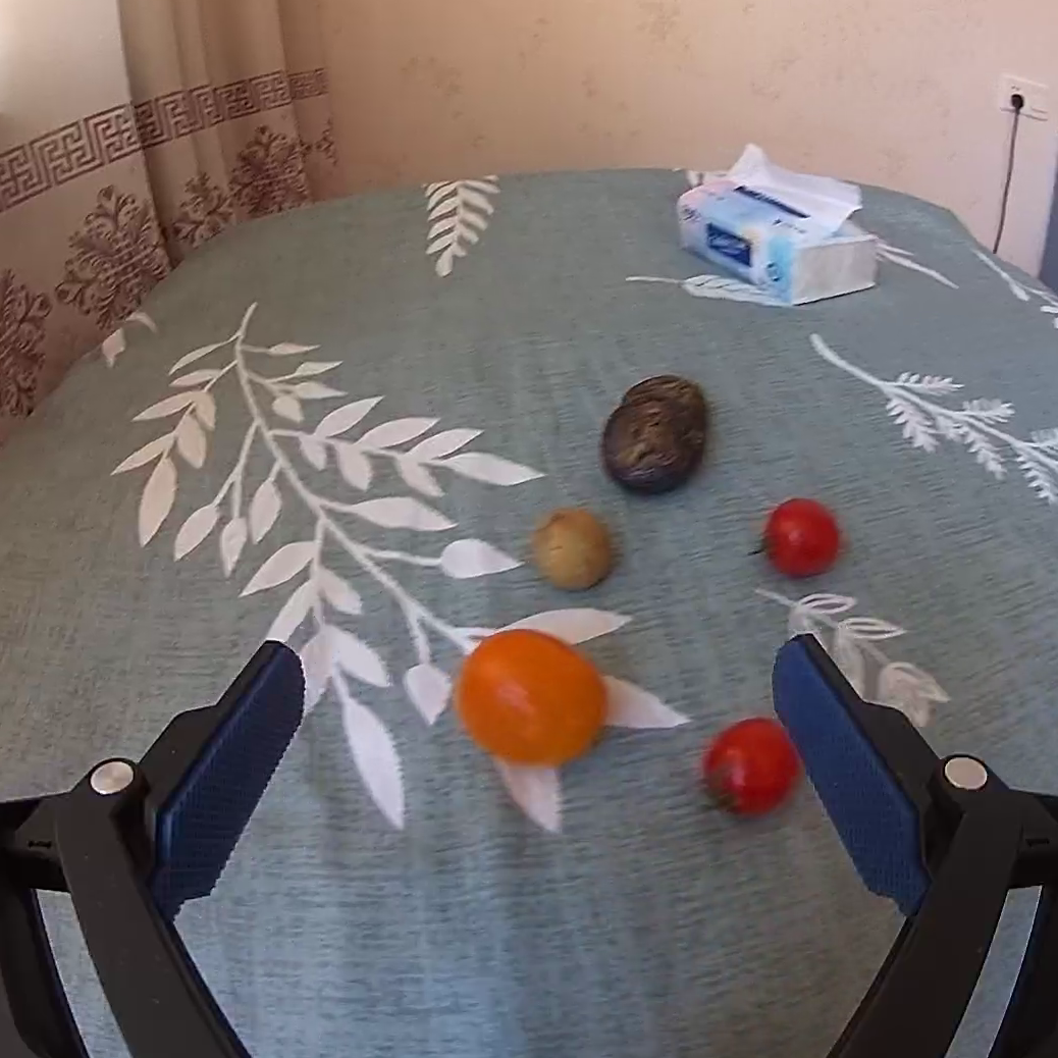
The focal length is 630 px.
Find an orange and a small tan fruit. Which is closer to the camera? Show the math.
Orange: at (530, 696), depth ~ 15.4 cm
Small tan fruit: at (570, 539), depth ~ 20.7 cm
Compare the depths: 15.4 < 20.7
Answer: orange
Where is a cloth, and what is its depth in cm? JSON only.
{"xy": [122, 125], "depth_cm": 40.4}
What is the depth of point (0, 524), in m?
0.222
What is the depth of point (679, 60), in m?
0.974
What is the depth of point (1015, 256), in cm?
121.1
